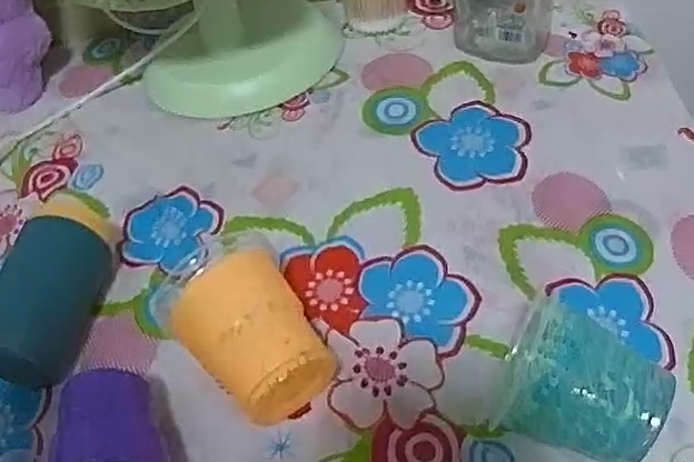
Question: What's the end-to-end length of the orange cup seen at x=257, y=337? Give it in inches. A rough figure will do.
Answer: 4 inches, roughly.

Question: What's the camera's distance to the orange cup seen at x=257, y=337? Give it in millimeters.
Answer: 332 millimeters or so.

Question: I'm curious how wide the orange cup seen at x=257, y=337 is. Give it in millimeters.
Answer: 60 millimeters, roughly.

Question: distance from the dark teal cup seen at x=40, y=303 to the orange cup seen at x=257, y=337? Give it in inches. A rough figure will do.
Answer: About 6 inches, straight-line.

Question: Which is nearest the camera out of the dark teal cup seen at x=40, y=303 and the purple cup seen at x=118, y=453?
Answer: The purple cup is the nearer one.

